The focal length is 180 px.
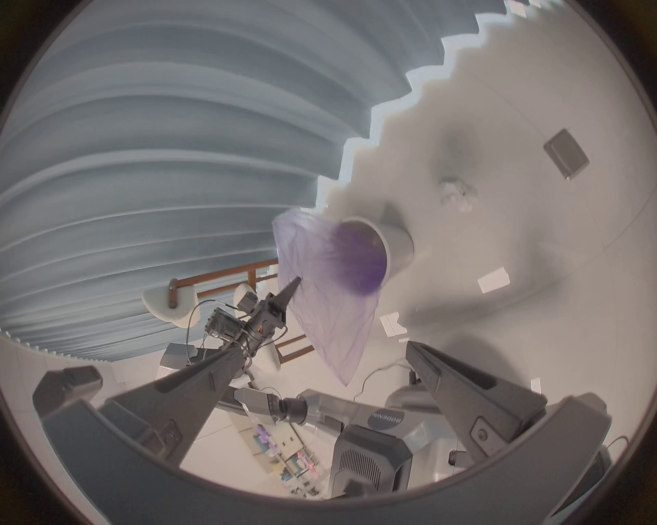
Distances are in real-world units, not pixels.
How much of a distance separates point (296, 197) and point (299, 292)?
53.9 centimetres

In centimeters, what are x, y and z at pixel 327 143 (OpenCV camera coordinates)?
(-0.1, -48.1, 61.9)

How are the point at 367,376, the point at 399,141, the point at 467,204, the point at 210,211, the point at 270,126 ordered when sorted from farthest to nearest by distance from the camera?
the point at 367,376 > the point at 210,211 > the point at 399,141 > the point at 270,126 > the point at 467,204

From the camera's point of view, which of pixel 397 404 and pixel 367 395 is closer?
pixel 397 404

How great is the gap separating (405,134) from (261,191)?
58.3 centimetres

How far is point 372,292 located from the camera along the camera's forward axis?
1.400 ft

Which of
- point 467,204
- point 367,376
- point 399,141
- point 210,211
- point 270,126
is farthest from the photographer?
point 367,376

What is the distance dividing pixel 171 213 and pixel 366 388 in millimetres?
1239

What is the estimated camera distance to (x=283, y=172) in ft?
2.25

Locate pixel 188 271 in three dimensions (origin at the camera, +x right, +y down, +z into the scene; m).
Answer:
(-0.778, 0.036, 0.833)

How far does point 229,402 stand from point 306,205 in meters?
0.82

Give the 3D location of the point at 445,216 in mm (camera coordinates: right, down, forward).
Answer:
(370, -151, 484)

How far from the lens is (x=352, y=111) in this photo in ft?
1.58

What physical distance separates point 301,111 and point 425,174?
1.453 feet

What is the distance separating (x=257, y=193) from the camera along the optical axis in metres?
0.64

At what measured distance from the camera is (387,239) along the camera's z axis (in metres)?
0.42

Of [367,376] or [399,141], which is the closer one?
[399,141]

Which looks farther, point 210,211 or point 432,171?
point 210,211

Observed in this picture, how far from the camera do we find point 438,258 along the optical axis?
1.714ft

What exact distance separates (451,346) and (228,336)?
68.0cm

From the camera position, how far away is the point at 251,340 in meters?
0.34

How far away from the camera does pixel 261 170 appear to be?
618 millimetres

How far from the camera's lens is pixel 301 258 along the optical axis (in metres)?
0.41
